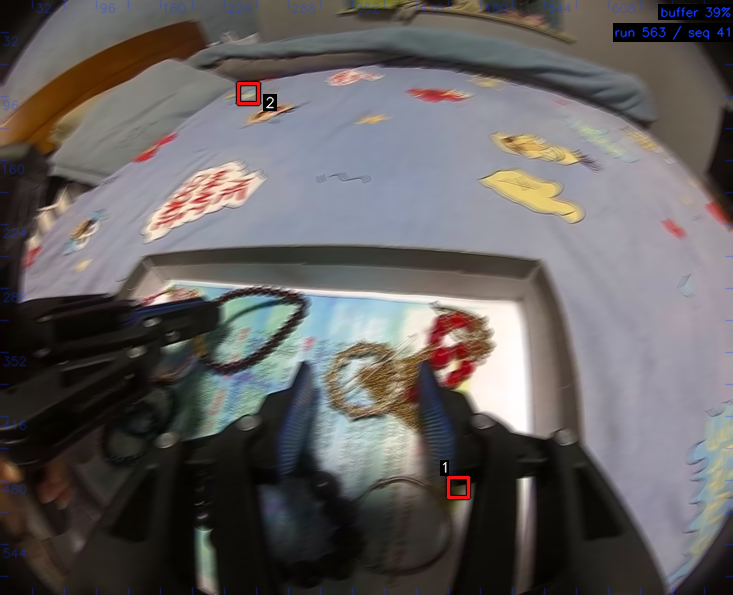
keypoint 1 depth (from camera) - 9.9cm.
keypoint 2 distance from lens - 59.5cm.
